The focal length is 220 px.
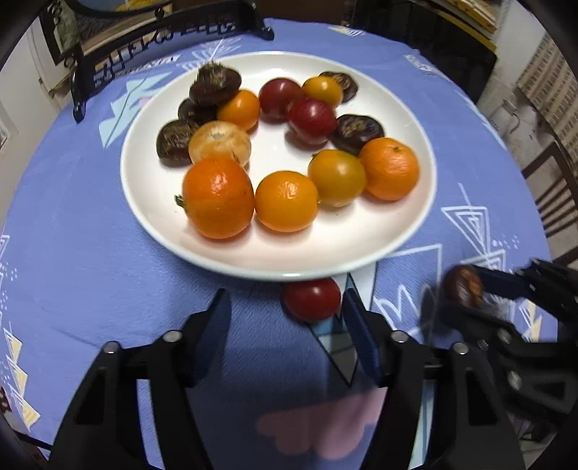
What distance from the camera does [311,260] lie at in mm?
118

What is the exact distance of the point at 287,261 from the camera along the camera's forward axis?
0.388 feet

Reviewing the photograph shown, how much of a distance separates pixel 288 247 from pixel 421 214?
0.087 m

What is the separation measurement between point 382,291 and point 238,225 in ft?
0.333

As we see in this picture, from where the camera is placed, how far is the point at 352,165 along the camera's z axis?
12.3 centimetres

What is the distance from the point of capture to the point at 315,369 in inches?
4.51

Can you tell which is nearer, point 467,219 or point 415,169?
point 415,169

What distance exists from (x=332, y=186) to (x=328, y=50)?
13.68 inches

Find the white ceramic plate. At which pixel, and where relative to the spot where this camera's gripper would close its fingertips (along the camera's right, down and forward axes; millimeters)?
[361,253], offset (40, -27, -19)

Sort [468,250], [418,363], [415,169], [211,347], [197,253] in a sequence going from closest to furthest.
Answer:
[418,363]
[211,347]
[197,253]
[415,169]
[468,250]

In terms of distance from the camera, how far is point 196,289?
0.128 metres

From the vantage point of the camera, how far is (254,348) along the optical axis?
0.117 metres

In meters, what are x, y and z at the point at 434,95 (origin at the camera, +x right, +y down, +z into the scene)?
(0.249, -0.237, 0.252)

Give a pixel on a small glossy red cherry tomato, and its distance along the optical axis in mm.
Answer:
(311,299), 109 mm

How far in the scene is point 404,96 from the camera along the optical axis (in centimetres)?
23.5

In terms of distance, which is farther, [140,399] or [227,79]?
[227,79]

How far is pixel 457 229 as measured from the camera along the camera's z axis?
6.27 inches

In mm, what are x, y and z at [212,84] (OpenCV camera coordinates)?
(-51, -107, 122)

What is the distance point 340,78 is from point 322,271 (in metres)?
0.202
